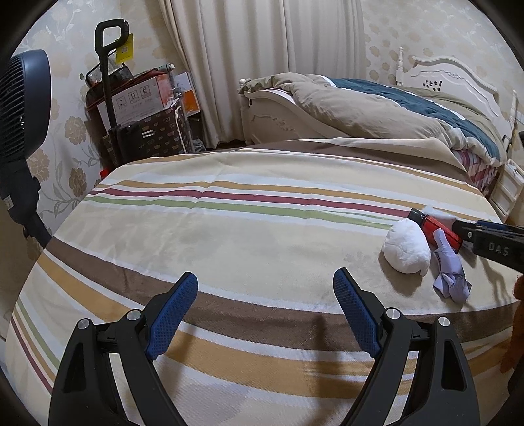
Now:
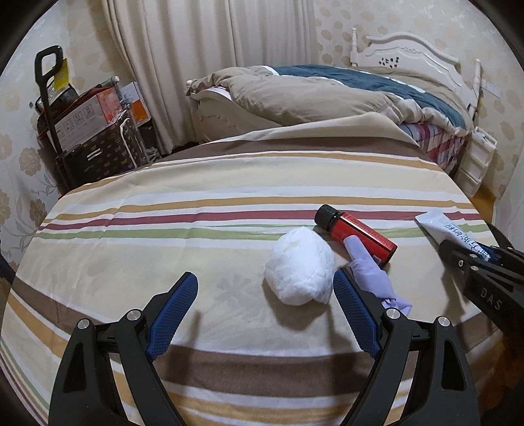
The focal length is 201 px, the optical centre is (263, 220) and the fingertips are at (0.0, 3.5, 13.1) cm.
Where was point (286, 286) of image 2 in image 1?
[409, 256]
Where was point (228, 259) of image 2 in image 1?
[348, 238]
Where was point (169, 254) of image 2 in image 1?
[288, 230]
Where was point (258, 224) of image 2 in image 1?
[365, 214]
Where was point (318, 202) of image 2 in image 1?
[404, 205]
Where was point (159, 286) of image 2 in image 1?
[280, 258]
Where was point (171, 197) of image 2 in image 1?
[274, 181]
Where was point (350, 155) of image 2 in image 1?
[418, 172]
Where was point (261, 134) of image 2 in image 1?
[346, 141]
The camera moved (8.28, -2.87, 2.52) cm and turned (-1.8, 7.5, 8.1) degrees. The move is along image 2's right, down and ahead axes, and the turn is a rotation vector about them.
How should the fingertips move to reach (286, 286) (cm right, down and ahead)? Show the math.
In image 1: (409, 256)
Lens distortion: too large to triangulate
Depth by eye ≈ 10.9 cm
Right of the camera = (x − centre x) × depth ÷ focal length = (286 − 263) × 10.9 ÷ 201 = 1.2 cm
Down from the camera = (y − centre y) × depth ÷ focal length = (286 − 220) × 10.9 ÷ 201 = 3.6 cm
From the fingertips = (right, down, depth) − fingertips = (1.2, 3.6, 10.9) − (0.0, 3.5, 13.1) = (1.2, 0.1, -2.2) cm
If I closed now, would that point be between the fingertips? yes
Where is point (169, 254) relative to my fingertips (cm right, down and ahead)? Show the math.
In image 1: (288, 230)
Lens distortion: too large to triangulate
Depth by eye ≈ 16.1 cm
Right of the camera ≈ -8.2 cm
Down from the camera ≈ 3.0 cm
From the fingertips = (right, down, depth) − fingertips = (-8.2, 3.0, 16.1) − (0.0, 3.5, 13.1) = (-8.2, -0.5, 3.0) cm
If I closed now, would that point be between the fingertips? no
